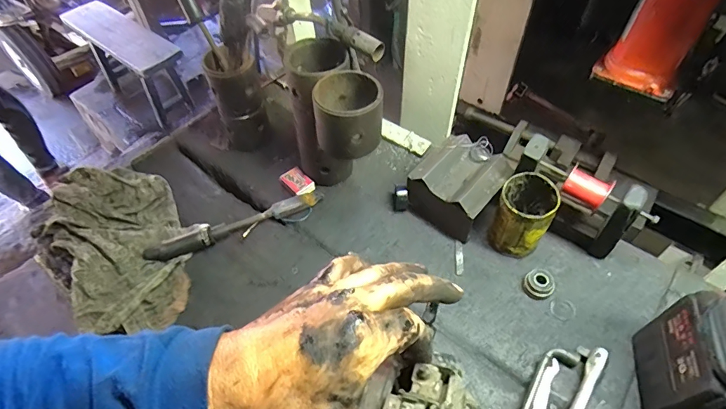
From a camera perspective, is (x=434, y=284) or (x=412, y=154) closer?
(x=434, y=284)

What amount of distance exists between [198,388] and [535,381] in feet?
1.428

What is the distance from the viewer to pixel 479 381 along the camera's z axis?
536 millimetres

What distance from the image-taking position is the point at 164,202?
2.357 ft

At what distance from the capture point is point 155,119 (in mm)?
2464

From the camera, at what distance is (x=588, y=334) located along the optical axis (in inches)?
22.20

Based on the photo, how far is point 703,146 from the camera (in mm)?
2177

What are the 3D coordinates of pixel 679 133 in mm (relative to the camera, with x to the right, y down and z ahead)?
(1686, -376, 2237)

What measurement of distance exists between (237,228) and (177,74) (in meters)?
2.278

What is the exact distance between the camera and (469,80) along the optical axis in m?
1.158

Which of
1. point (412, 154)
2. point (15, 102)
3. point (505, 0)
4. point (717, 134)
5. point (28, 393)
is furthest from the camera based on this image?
point (717, 134)

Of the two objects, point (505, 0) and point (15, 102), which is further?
point (15, 102)

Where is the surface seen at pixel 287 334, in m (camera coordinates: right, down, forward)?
(-0.044, 0.076, 0.246)

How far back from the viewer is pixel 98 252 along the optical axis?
64.9 centimetres

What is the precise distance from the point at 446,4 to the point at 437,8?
24mm

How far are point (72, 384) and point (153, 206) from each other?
51.7cm

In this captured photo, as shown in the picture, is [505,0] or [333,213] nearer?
[333,213]

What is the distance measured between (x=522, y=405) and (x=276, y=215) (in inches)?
17.24

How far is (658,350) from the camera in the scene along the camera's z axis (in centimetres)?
49.8

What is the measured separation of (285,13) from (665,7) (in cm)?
56.7

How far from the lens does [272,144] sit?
0.805m

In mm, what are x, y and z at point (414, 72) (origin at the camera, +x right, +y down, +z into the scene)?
(107, -274, 873)

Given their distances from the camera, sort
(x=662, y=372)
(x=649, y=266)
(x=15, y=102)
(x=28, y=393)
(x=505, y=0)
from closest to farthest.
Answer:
(x=28, y=393), (x=662, y=372), (x=649, y=266), (x=505, y=0), (x=15, y=102)
